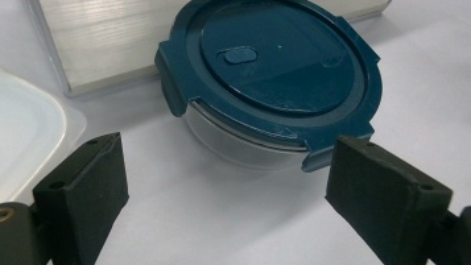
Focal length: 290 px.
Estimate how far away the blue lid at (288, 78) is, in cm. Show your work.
Actual span ≈ 13.9 cm
Edge pixels: (173, 29), (372, 114)
Apparent span = √((372 - 173)² + (114 - 29)²) = 216 px
Depth = focal length · actual span / apparent span = 290 · 13.9 / 216 = 18.7 cm
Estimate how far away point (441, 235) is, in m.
0.072
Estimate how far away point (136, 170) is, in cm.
20.6
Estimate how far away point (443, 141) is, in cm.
27.9
